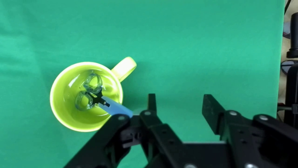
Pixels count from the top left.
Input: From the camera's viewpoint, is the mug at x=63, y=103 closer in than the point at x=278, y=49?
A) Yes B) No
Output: A)
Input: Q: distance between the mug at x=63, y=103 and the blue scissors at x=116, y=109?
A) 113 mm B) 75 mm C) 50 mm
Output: B)
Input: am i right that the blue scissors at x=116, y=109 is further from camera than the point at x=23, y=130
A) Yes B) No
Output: B)
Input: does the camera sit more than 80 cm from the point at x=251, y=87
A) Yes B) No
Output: B)
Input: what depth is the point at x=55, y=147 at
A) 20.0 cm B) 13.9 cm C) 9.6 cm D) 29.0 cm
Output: D)
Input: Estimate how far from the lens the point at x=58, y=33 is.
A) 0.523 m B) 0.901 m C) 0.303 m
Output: C)
